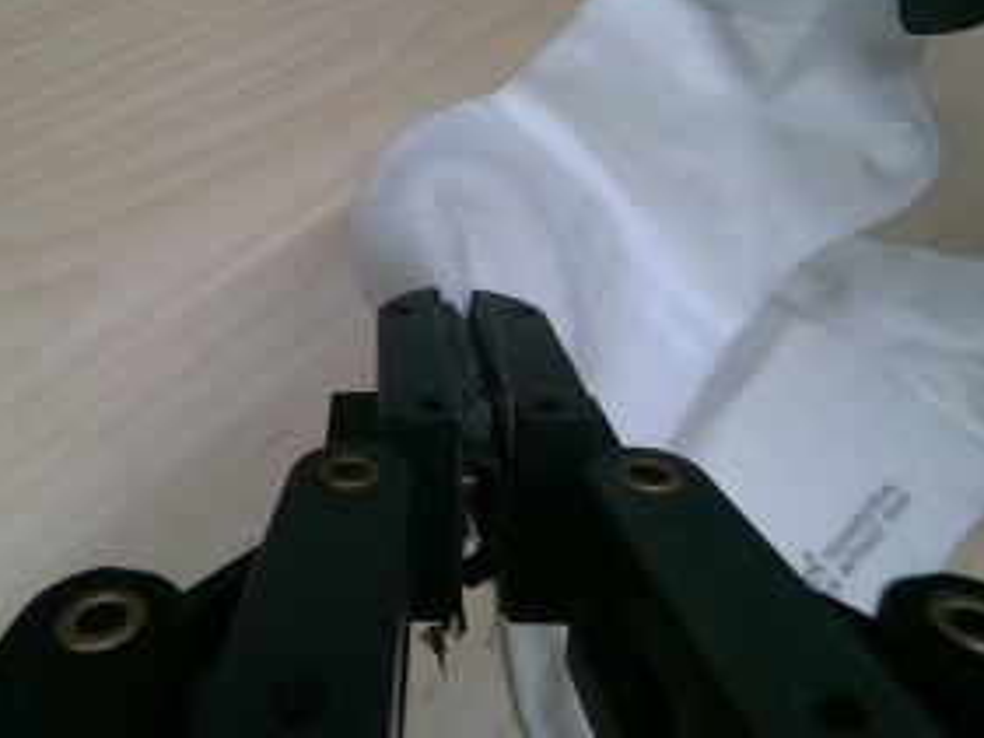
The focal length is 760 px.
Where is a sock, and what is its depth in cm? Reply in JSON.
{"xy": [709, 134], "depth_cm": 17.3}
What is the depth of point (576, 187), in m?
0.167
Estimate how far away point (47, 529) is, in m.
0.151
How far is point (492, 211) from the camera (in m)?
0.120
